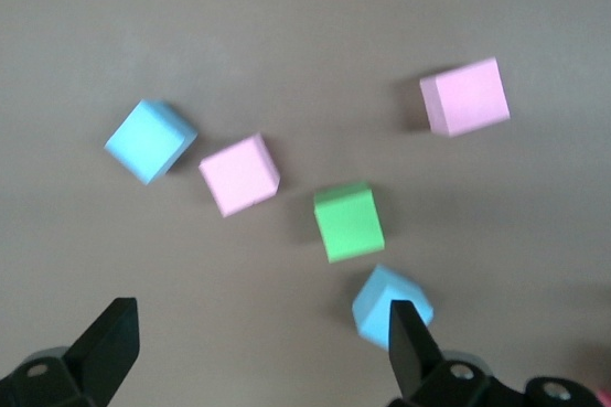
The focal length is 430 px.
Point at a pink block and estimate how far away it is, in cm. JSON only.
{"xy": [240, 174], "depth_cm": 43.8}
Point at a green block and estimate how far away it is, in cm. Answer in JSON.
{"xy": [344, 210], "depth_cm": 44.1}
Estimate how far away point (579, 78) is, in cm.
47.4
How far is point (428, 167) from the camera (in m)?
0.49
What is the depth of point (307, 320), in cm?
52.8
